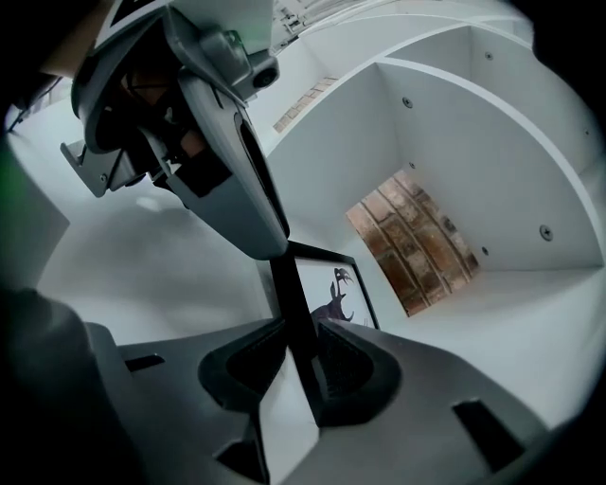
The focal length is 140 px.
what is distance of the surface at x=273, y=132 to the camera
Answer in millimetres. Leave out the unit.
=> 717
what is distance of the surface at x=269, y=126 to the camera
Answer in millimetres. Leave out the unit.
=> 675
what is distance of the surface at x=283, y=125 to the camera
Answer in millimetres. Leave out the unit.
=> 709
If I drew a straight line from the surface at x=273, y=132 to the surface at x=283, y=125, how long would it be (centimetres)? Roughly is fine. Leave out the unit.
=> 7
